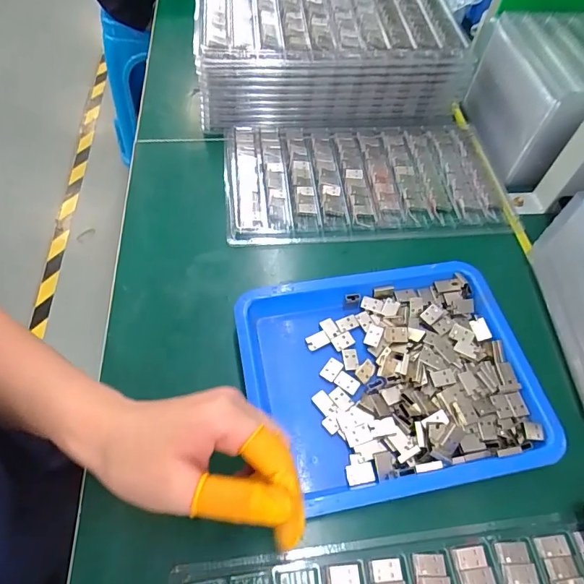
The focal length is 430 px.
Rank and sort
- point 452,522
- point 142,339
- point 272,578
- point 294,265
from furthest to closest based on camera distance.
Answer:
point 294,265 > point 142,339 > point 452,522 > point 272,578

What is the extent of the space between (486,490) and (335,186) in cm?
30.2

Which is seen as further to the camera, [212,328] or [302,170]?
[302,170]

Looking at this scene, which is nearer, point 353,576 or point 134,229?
point 353,576

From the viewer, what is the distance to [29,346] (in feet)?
0.993

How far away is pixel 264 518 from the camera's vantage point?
21.7 cm

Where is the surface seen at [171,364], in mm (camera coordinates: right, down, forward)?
(-98, 59, 352)

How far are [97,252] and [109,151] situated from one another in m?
0.446

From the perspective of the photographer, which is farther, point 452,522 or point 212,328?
point 212,328

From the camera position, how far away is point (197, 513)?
0.711ft

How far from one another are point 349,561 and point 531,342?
0.844 feet

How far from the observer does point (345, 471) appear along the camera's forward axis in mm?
300

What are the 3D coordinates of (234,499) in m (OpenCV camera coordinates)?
(-0.029, 0.104, 0.218)

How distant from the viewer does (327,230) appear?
42.6 centimetres

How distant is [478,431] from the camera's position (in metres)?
0.311

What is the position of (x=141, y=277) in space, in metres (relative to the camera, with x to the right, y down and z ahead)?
(-0.134, -0.013, 0.386)

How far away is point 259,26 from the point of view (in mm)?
477

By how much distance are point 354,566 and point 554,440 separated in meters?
0.164

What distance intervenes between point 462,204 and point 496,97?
19.2 cm

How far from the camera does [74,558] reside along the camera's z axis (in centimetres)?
26.0

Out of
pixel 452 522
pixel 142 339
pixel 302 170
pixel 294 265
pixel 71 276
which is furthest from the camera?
pixel 71 276

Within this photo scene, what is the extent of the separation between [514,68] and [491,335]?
351 millimetres

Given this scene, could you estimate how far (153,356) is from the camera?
355 mm
